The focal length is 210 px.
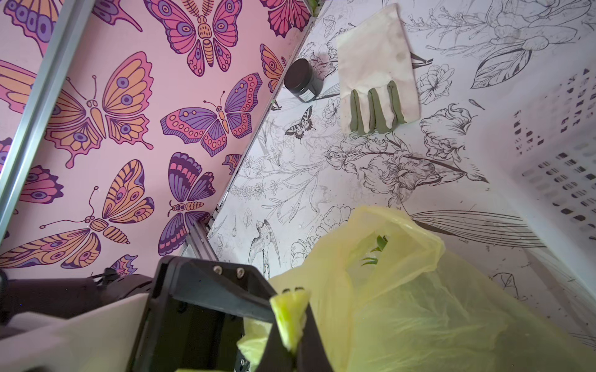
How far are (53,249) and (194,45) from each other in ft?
1.800

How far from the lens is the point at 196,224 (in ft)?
2.265

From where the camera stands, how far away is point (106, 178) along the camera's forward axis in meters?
0.489

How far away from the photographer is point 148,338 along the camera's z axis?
0.113 m

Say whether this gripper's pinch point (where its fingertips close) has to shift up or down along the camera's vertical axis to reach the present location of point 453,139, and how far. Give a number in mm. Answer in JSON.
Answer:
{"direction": "up", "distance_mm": 109}

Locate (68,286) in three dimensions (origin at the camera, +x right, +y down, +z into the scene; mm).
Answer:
(-152, 66, 142)

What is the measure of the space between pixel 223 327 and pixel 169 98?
51.2 cm

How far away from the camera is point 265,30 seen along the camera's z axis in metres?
0.575

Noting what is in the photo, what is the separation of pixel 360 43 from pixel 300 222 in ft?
1.215

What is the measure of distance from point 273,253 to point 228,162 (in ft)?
1.118

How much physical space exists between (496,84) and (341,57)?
281mm

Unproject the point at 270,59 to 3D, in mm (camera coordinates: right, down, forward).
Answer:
(-66, -340, 620)

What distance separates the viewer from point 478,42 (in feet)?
1.021

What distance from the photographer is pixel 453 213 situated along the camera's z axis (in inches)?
11.14

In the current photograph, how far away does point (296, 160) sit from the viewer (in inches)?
18.96

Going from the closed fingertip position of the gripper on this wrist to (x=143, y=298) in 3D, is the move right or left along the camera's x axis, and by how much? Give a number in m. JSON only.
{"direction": "left", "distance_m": 0.086}

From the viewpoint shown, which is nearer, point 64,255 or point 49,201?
point 49,201

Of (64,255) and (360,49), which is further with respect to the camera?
(64,255)

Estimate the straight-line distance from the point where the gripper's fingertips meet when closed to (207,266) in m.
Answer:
0.066

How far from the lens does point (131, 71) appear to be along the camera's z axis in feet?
1.436

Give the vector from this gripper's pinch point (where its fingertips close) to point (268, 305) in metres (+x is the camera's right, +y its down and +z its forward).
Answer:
(-0.014, 0.011, 0.017)

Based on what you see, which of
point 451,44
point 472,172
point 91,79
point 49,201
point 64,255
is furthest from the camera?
point 64,255

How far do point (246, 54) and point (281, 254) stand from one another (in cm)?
49.5

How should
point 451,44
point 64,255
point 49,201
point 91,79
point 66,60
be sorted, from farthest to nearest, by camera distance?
point 64,255, point 49,201, point 91,79, point 66,60, point 451,44

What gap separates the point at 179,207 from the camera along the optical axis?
25.02 inches

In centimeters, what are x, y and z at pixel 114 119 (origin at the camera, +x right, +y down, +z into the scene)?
(-38.7, -12.8, 45.3)

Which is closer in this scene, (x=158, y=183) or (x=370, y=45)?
(x=370, y=45)
